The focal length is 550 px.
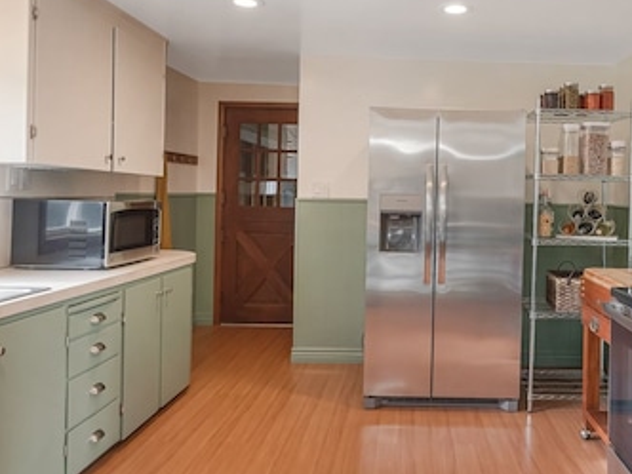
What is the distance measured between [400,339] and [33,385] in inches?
71.8

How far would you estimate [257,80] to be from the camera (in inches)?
198

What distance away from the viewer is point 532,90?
3.72 m

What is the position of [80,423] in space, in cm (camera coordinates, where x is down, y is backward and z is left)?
(78, -264, 96)

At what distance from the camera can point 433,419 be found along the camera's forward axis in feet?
10.4

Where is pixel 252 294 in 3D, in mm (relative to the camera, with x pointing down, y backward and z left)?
(516, -5379, 543)

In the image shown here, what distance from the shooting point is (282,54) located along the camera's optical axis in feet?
13.1

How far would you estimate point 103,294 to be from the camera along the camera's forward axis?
9.01 feet

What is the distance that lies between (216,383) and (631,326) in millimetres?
2757

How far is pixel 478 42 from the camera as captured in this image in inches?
131

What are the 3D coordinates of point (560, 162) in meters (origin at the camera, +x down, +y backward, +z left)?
(-0.45, -3.11, -1.50)

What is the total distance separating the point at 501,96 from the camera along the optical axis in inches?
148

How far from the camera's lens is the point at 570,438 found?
2789 millimetres

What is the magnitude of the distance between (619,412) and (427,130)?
1804 mm

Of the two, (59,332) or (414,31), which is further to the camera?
(414,31)

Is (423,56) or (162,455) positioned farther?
(423,56)

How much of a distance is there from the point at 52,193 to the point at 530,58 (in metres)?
3.08

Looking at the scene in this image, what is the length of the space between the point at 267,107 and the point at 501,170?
8.83ft

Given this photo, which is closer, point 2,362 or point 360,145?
point 2,362

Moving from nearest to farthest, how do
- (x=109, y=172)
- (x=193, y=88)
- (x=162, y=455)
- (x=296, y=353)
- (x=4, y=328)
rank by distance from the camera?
(x=4, y=328)
(x=162, y=455)
(x=109, y=172)
(x=296, y=353)
(x=193, y=88)

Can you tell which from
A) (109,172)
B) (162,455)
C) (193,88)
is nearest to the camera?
(162,455)

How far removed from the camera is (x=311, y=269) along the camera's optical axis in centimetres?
412

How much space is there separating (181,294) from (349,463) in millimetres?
1434
